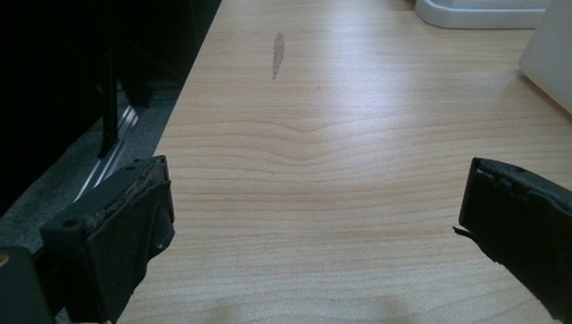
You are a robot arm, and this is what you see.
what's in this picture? a light wood-grain tabletop seen between two black gripper fingers, with parts of pale objects at the top right and a dark area off to the left.
Depth to the point near (549, 61), please. Roughly is fine. 8 in
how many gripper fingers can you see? there are two gripper fingers in view.
